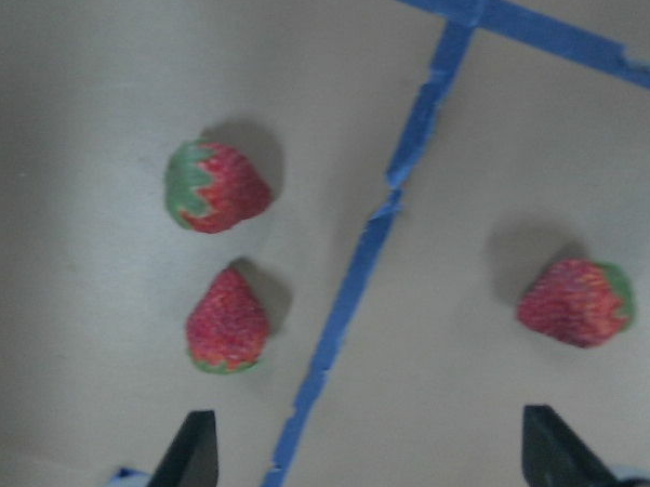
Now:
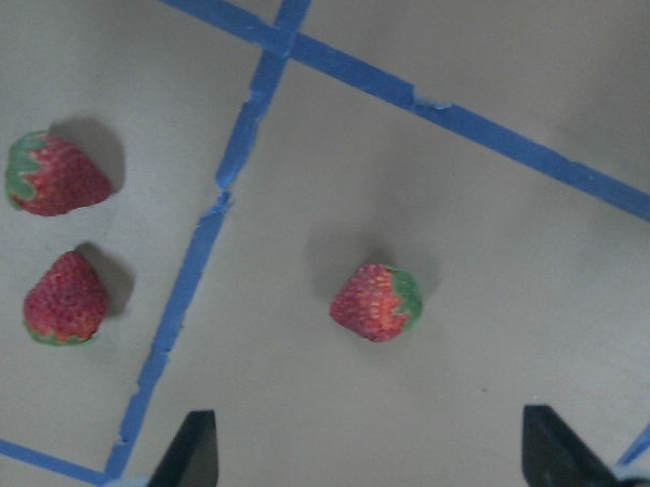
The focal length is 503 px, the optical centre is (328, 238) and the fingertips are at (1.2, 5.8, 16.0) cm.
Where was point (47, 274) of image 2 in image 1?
[207, 296]
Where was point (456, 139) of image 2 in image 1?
out of view
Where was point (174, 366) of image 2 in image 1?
[333, 385]
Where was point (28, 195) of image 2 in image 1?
[201, 211]
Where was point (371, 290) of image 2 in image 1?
[585, 290]
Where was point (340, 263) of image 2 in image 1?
[526, 260]
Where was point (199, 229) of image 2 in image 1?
[365, 234]
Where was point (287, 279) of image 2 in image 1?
[464, 283]
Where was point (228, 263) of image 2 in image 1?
[397, 269]
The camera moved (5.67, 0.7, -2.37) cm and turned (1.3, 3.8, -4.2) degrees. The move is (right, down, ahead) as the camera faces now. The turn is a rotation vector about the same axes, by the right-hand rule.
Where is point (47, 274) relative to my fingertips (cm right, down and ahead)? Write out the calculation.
In image 1: (207, 296)
Lens distortion: small
Corrected for the turn = (207, 296) rotated by (-1.3, -3.8, 4.2) degrees = (166, 298)
Disparity in x = 166 - 47 = 119 px
Pixels from centre = 166 - 328 = -162 px
Depth = (focal length * move right - pixels from centre * move ahead) / disparity = (503 * 5.67 - (-162) * (-2.37)) / 119 = (2852.01 - 383.94) / 119 = 2468.07 / 119 = 20.7 cm
Right of the camera = (x - centre x) * depth / focal length = (47 - 328) * 20.7 / 503 = -11.6 cm
Down from the camera = (y - centre y) * depth / focal length = (274 - 238) * 20.7 / 503 = 1.5 cm
From the fingertips = (right, down, depth) - fingertips = (-11.6, 1.5, 20.7) - (1.2, 5.8, 16.0) = (-12.8, -4.3, 4.7) cm
Is that point where the fingertips would close? no
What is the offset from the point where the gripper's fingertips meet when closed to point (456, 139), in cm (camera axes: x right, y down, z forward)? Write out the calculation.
In image 1: out of view, so can't triangulate
Depth ~ 20.2 cm
Right of the camera = (x - centre x) * depth / focal length = (456 - 328) * 20.2 / 503 = 5.1 cm
Down from the camera = (y - centre y) * depth / focal length = (139 - 238) * 20.2 / 503 = -4.0 cm
From the fingertips = (right, down, depth) - fingertips = (5.1, -4.0, 20.2) - (1.2, 5.8, 16.0) = (3.9, -9.8, 4.2) cm
Is that point where the fingertips would close? no
